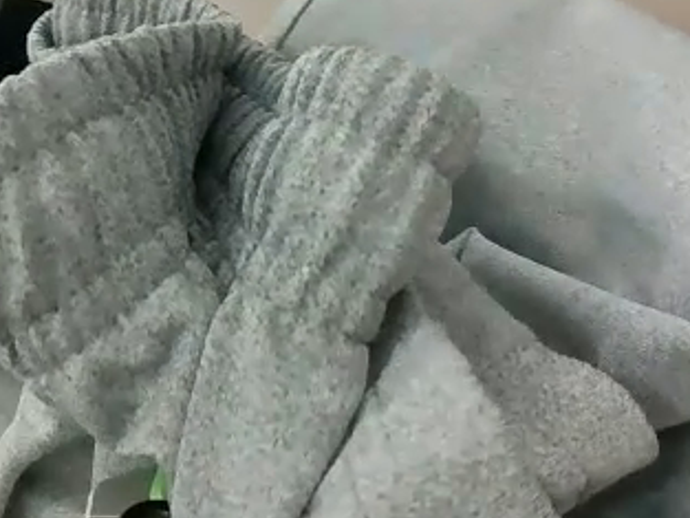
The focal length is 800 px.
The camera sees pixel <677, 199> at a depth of 16 cm.
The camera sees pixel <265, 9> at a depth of 41 cm.
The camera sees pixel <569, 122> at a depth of 19 cm.
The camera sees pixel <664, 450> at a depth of 14 cm.
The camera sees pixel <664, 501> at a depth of 14 cm.
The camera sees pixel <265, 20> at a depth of 41 cm.
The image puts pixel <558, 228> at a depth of 18 cm.
